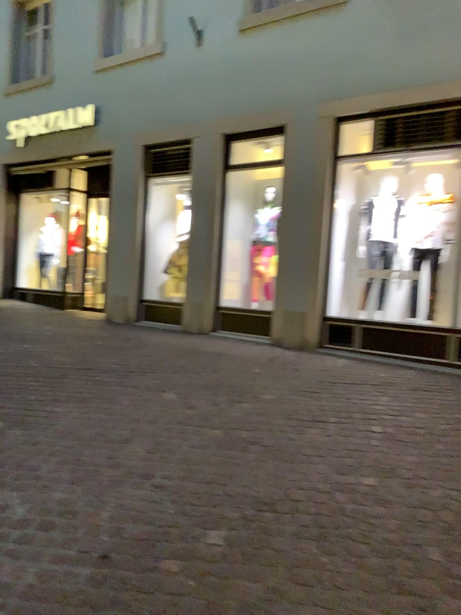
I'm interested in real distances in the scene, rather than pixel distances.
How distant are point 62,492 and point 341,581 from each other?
1.39m

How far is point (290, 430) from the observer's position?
340 centimetres

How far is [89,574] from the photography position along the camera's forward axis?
1.95 m

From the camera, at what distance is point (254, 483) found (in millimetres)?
2688

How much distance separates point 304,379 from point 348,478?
1.80 metres

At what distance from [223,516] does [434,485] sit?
3.86ft

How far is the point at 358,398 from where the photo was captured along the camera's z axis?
404 centimetres

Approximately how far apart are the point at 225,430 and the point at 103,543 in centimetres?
135

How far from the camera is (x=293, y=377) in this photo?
15.2 feet

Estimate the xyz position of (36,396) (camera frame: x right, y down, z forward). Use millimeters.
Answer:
(-1465, 724, 3852)

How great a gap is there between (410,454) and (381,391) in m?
1.21

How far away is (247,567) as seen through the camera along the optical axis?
2012 mm

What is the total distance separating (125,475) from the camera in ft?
8.94

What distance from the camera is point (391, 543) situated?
2.20 meters

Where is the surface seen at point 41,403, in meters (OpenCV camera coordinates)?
(-1.38, 0.75, 3.72)

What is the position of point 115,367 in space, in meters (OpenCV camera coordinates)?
(-1.06, 0.62, 4.73)

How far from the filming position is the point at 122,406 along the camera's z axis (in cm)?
376
